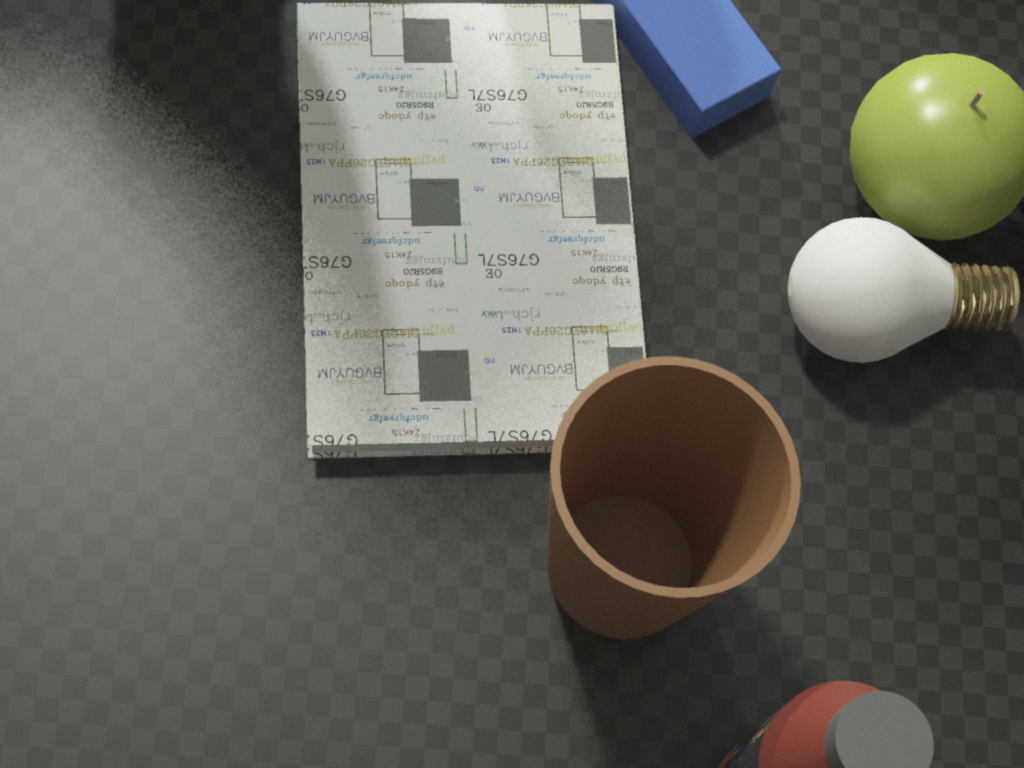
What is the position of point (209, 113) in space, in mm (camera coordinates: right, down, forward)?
(-121, -108, 752)

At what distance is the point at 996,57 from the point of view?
0.801 m

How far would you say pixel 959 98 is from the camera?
2.337 ft

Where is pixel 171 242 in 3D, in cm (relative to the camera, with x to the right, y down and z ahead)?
(-13.2, -5.5, 73.0)

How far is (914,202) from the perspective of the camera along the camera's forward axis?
2.365 feet

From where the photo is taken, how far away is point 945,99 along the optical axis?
713 mm

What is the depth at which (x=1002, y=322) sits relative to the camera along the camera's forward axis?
2.367 ft

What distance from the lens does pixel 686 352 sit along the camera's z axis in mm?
737

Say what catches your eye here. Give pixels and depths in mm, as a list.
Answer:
- book [460,223]: 729 mm

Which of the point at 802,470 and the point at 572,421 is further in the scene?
the point at 802,470

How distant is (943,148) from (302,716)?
0.317 metres

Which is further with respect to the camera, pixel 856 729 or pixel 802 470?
pixel 802 470

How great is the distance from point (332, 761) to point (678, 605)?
0.476ft

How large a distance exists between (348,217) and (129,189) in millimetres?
88

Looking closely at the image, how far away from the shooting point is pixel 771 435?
2.023ft

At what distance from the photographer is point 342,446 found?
0.700 m

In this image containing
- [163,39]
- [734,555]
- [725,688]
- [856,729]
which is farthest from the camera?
[163,39]

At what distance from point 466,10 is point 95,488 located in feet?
0.800
